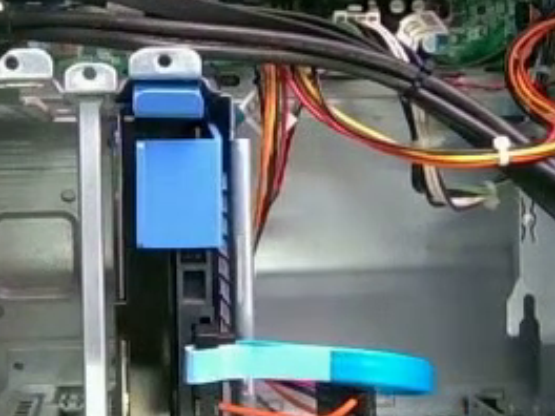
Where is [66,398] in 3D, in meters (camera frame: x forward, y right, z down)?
(0.334, -0.086, 0.077)

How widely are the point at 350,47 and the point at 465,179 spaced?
123 mm

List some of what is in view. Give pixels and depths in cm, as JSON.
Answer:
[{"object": "disk", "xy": [175, 194], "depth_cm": 19.8}]

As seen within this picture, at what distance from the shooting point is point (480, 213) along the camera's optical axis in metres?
0.38

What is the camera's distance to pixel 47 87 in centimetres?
20.5

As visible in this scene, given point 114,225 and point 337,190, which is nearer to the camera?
point 114,225

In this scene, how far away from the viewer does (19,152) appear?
0.34m

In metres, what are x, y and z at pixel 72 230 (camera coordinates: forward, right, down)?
(0.345, -0.087, 0.009)

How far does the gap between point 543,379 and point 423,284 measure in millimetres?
66

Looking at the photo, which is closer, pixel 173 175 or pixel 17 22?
pixel 173 175

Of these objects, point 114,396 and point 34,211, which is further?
point 34,211

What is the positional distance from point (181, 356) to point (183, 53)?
0.07m

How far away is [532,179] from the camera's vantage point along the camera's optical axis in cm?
28.4

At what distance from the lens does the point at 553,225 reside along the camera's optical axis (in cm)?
32.6

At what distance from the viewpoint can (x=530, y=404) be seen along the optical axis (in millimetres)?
387

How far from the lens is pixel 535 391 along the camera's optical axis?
1.282 ft

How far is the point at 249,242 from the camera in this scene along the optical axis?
0.706ft

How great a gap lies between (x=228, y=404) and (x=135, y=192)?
57 millimetres
